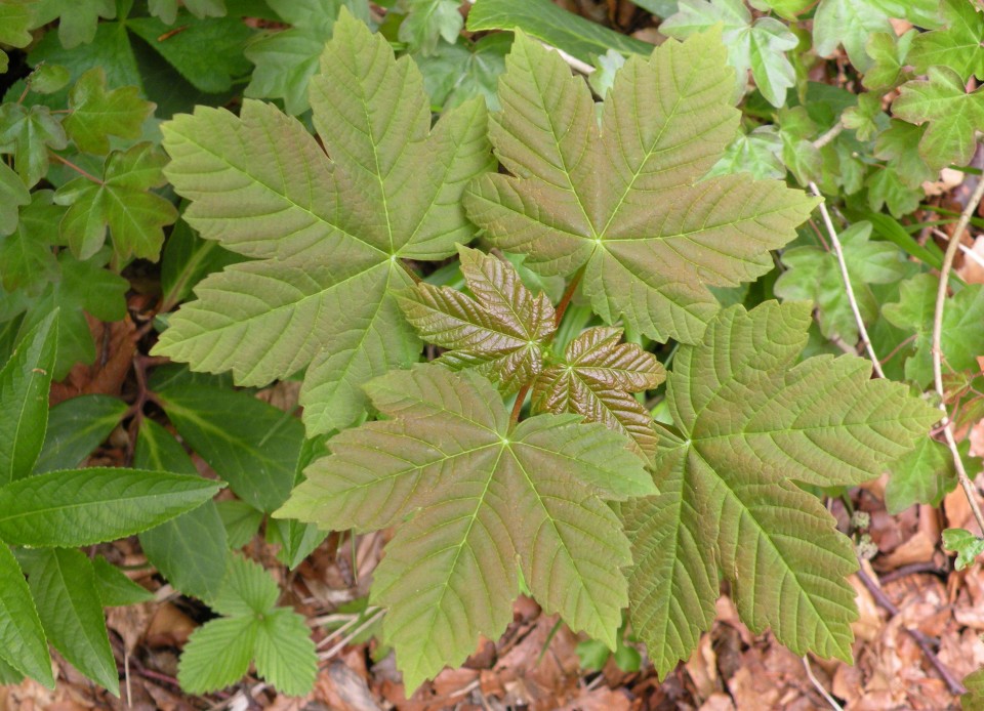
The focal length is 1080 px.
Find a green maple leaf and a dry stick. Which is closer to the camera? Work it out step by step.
Green maple leaf: at (321, 224), depth ≈ 32.2 cm
Dry stick: at (847, 282), depth ≈ 43.5 cm
Compare the depths: 32.2 < 43.5
Closer to the camera: green maple leaf
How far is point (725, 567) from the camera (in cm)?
33.7
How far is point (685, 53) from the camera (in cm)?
31.9
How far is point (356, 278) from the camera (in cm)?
32.5
